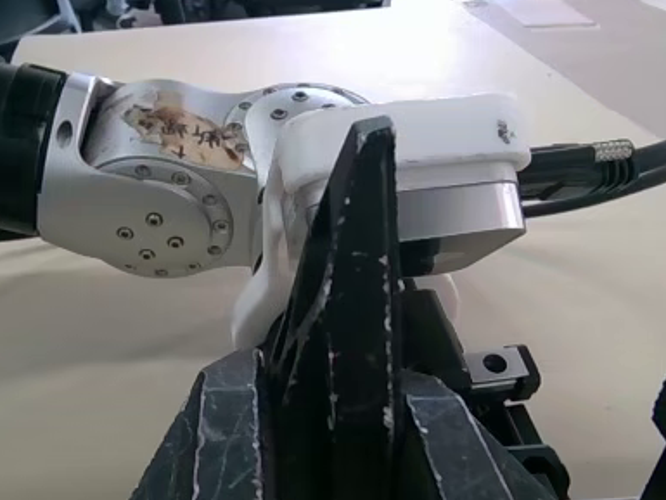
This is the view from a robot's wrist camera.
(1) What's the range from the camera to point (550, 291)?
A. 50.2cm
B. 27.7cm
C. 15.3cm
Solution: B
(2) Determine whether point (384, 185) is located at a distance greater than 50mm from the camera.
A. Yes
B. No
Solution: A
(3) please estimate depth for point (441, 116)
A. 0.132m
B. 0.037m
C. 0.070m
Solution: A
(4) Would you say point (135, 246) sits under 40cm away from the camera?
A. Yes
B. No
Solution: A
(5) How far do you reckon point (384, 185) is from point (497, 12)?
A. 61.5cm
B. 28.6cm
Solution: A
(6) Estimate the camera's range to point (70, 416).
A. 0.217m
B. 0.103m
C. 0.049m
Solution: A
